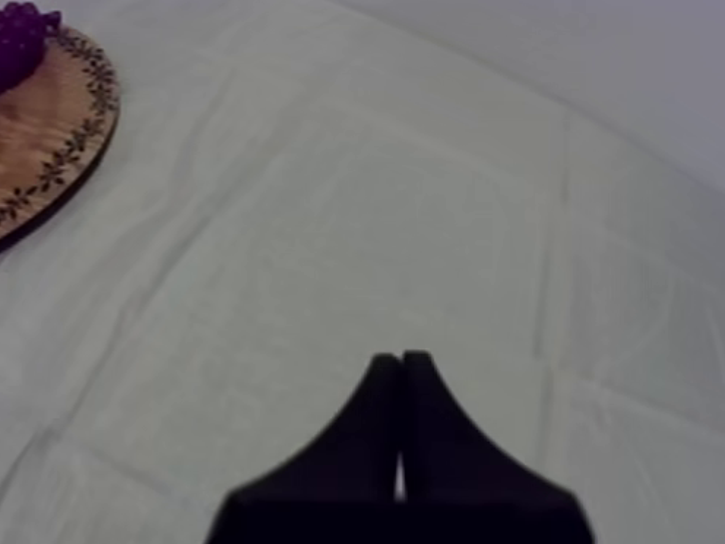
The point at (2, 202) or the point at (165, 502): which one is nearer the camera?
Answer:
the point at (165, 502)
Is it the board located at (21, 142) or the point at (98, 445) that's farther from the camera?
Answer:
the board located at (21, 142)
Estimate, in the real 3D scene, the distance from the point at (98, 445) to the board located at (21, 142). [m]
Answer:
0.261 m
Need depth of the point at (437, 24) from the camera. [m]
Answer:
0.586 m
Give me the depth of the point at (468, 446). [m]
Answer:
0.072 m
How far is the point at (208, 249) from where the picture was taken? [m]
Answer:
0.348 m
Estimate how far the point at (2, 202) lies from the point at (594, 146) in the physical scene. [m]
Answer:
0.535 m
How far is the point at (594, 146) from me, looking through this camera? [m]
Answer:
0.540 m
